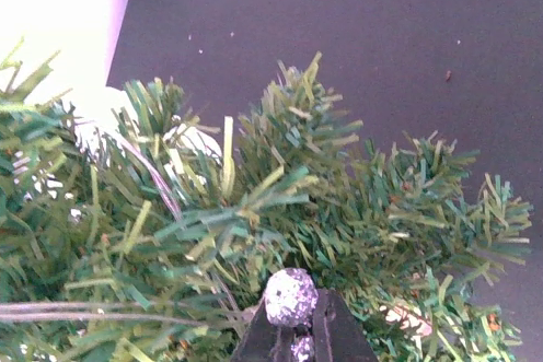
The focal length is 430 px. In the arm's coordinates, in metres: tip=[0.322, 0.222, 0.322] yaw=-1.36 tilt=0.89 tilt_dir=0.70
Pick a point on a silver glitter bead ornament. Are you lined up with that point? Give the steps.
Silver glitter bead ornament: pixel (290, 294)
Where the gripper would land, going straight down: (415, 306)
Error right in the image ~ 0.011 m, after correcting for the viewing angle (in raw pixels, the point is left of the landing spot)
Error up in the image ~ 0.004 m
Image right, in the arm's axes = (cos(yaw), sin(yaw)) = (cos(-1.36), sin(-1.36)) = (0.209, -0.978)
Image up, in the arm's axes = (-sin(yaw), cos(yaw)) = (0.978, 0.209)
Move = error right * image right + error up * image up = 0.011 * (0.209, -0.978) + 0.004 * (0.978, 0.209) = (0.006, -0.010) m
Goal = tip + move = (0.322, 0.222) + (0.006, -0.010) = (0.328, 0.212) m
Length of the move = sqrt(0.006**2 + (-0.010)**2) = 0.012 m
Lined up (within 0.02 m)? 0.012 < 0.02, so yes
